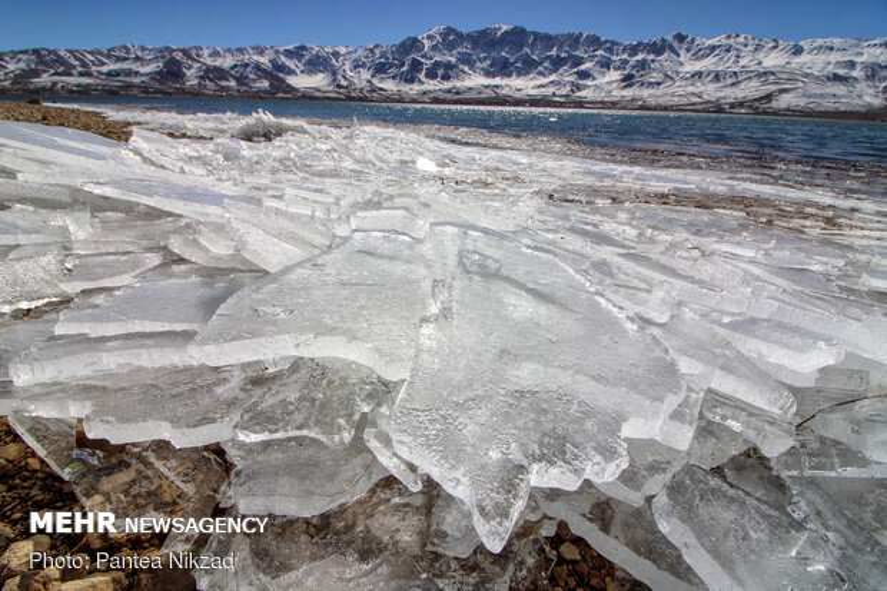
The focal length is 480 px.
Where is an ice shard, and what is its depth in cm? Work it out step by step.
Position in the image: (524, 379)
Edge pixels: (481, 231), (552, 485)
Size in the image = sqrt((552 - 481)^2 + (485 - 231)^2) = 264 px
True size: about 45.0 cm
Depth = focal length * true size / size in the image = 480 * 45.0 / 264 = 81.8 cm
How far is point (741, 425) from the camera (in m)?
0.836
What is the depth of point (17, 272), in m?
0.979
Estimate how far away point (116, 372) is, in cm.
85.4
